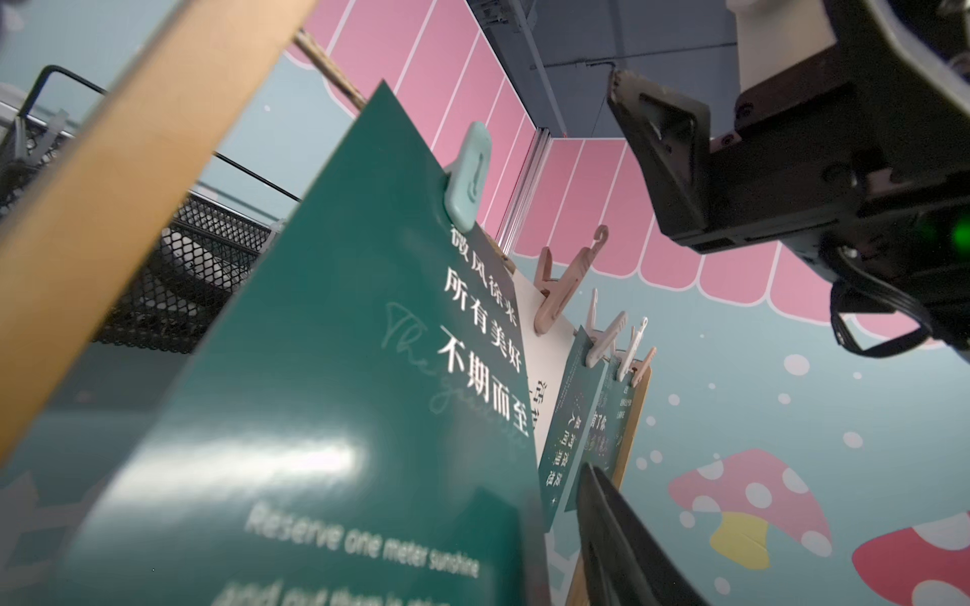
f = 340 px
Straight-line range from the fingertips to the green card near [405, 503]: 1.5 in.
